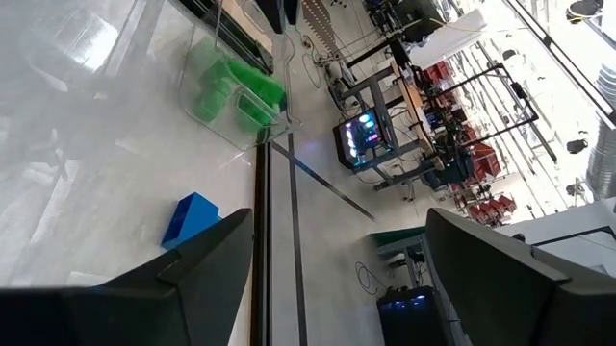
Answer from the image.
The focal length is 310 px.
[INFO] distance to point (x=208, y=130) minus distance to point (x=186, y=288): 417mm
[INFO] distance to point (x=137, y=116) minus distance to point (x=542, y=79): -3410mm
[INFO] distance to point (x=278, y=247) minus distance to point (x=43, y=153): 1594mm
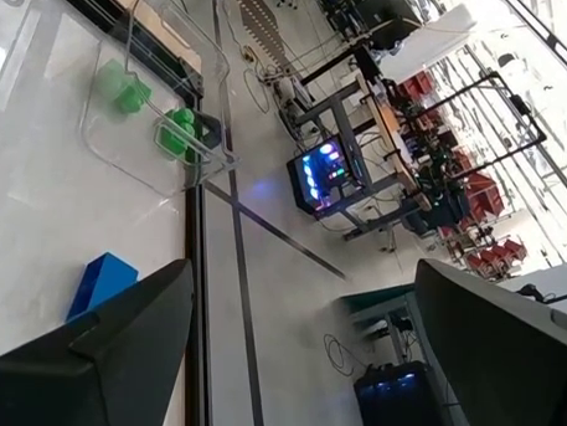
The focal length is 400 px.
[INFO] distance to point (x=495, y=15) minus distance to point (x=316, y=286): 1209mm
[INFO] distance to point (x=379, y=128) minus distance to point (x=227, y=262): 1196mm
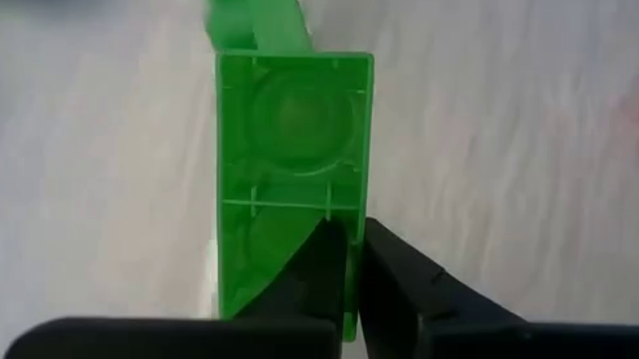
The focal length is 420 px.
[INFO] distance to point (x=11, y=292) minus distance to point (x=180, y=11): -29mm
